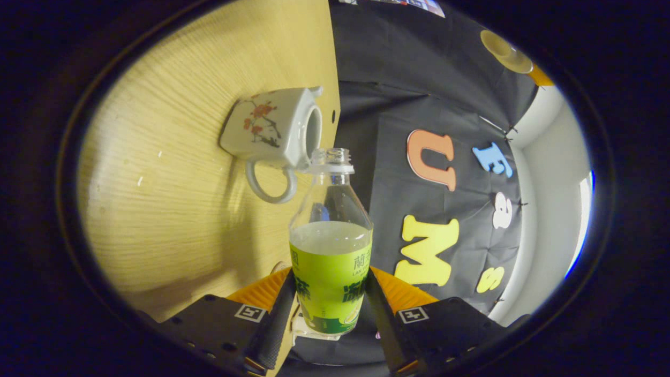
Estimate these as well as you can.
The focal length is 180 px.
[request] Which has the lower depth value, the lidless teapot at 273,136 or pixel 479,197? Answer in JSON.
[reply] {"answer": "lidless teapot at 273,136"}
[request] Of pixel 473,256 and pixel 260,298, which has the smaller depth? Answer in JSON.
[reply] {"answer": "pixel 260,298"}
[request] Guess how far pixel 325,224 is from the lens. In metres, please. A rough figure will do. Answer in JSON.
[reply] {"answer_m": 0.10}
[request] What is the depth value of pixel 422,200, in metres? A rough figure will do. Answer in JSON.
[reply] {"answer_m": 0.67}
